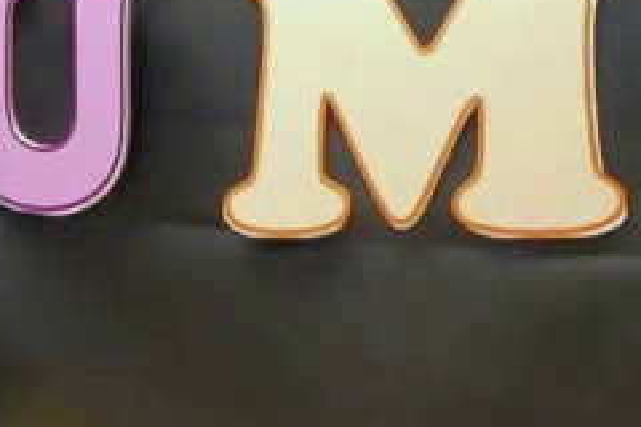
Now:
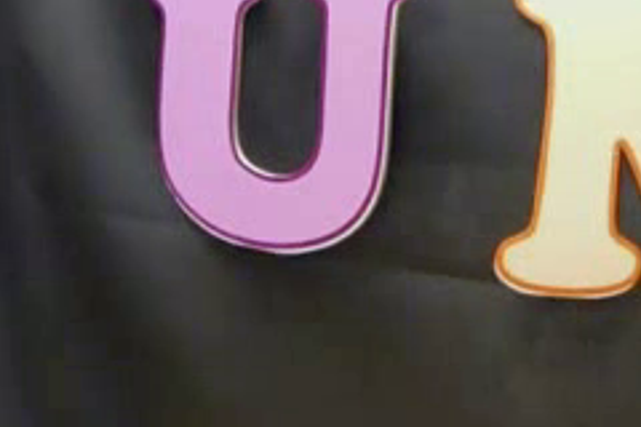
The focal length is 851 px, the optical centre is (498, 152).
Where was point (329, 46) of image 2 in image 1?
[79, 30]
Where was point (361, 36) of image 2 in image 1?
[103, 18]
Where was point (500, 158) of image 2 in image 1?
[228, 118]
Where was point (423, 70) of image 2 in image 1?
[163, 45]
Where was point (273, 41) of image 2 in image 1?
[36, 28]
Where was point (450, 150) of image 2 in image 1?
[189, 114]
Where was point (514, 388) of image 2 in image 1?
[257, 325]
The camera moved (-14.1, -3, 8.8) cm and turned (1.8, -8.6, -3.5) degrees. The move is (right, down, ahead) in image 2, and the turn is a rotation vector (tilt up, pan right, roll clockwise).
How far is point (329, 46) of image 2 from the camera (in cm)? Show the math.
In image 1: (79, 30)
Lens distortion: too large to triangulate
Depth ≈ 76.0 cm
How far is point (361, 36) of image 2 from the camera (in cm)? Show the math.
In image 1: (103, 18)
Lens distortion: too large to triangulate
Depth ≈ 74.7 cm
